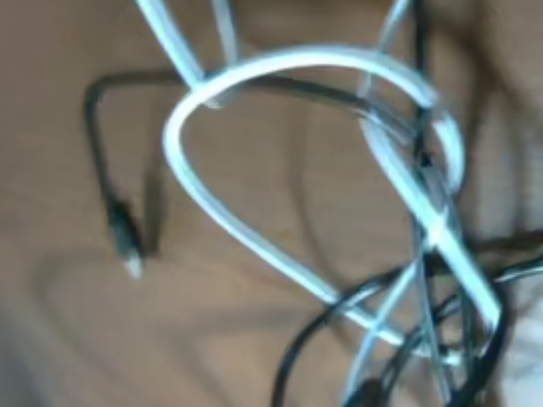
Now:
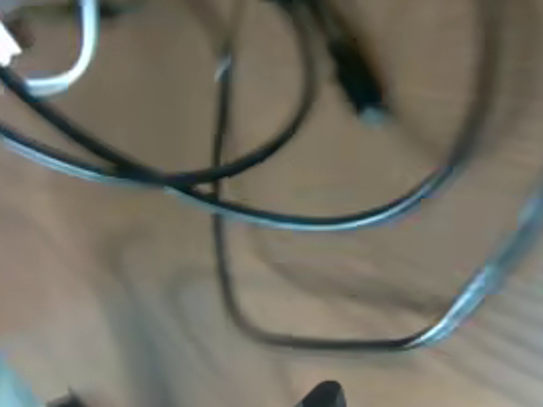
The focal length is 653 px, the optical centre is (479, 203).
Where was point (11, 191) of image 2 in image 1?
out of view
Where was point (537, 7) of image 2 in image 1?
out of view
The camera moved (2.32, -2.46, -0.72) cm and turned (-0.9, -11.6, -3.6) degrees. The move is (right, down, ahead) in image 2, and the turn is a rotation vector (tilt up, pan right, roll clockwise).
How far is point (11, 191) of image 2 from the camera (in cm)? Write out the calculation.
Same point in image 1: out of view, so can't triangulate
Depth: about 58.6 cm
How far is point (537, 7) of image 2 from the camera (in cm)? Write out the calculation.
Same point in image 1: out of view, so can't triangulate
Depth: about 17.7 cm
